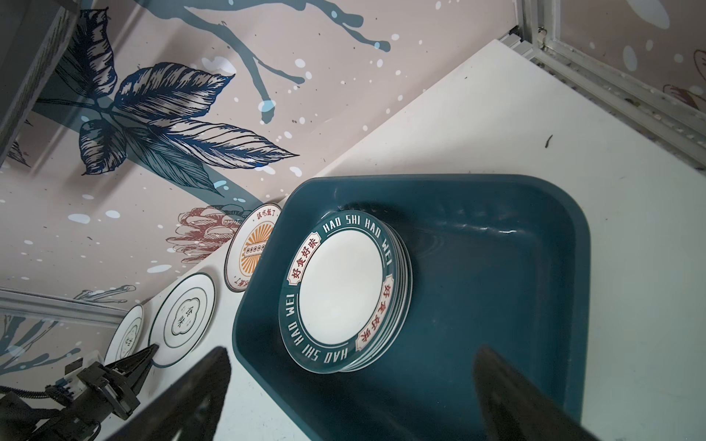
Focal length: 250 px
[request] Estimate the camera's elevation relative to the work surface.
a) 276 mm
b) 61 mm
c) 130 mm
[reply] a) 276 mm
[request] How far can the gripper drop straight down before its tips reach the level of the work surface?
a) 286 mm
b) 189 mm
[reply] b) 189 mm
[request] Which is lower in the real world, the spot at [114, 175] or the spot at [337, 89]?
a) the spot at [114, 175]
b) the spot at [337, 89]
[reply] b) the spot at [337, 89]
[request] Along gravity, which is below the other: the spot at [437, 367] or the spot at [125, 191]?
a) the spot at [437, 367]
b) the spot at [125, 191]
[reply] a) the spot at [437, 367]
